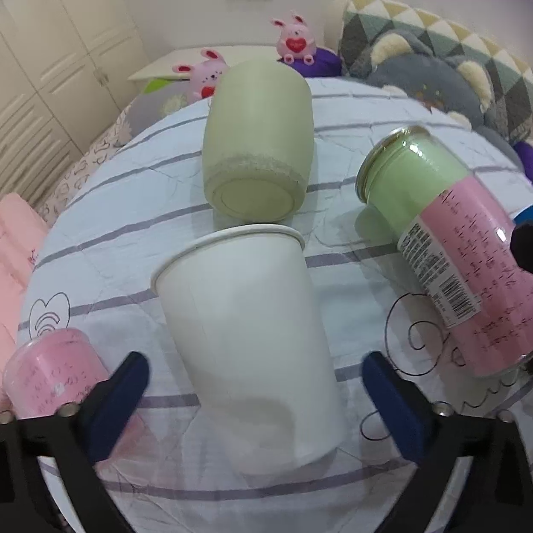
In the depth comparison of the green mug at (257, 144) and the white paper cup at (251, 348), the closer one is the white paper cup.
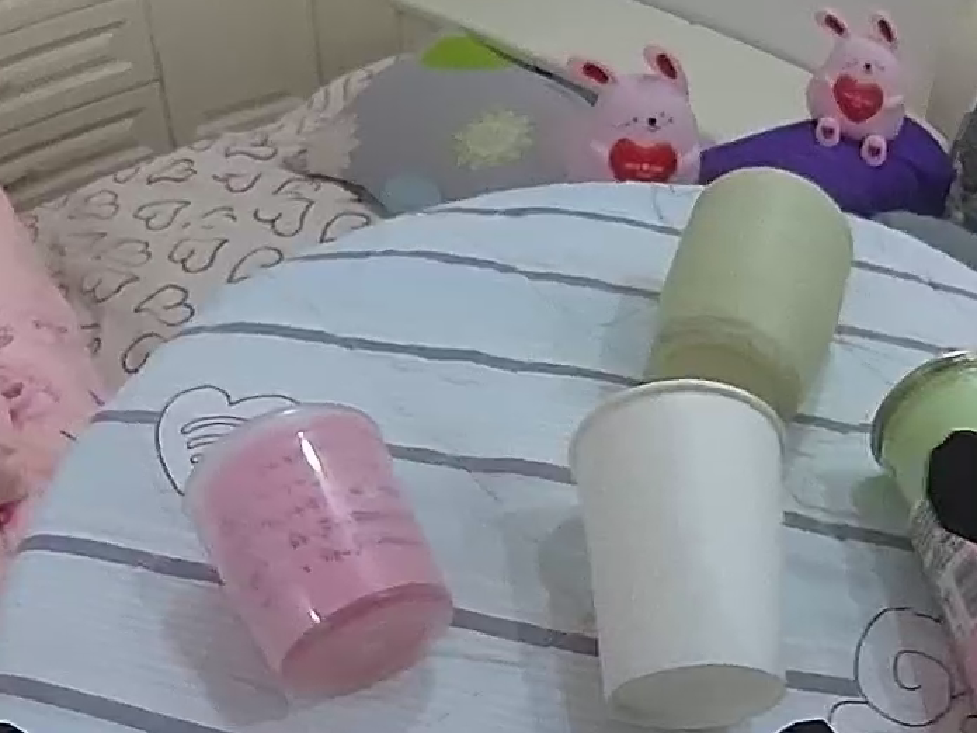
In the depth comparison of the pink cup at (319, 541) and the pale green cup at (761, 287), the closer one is the pink cup.
